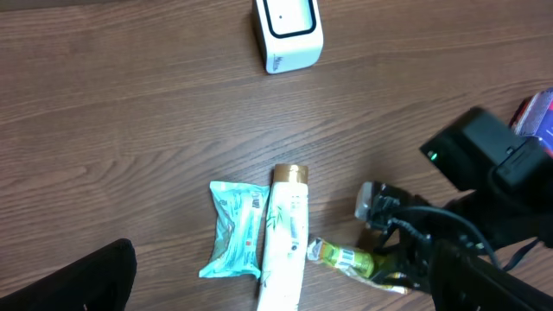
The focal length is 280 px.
- In tool terms, how much left/right and up/down until the tool tip points at the green packet at column 358, row 263 (cm)?
- Translate 10.3 centimetres to the right and 20.8 centimetres down.
- From the tips of the fingers, how far is it to the white tube at column 287, row 232 (cm)?
- roughly 27.8 centimetres
- How much lateral travel brings the tool tip in line with the teal packet at column 240, row 199 (cm)?
- Just about 5.0 centimetres to the left.
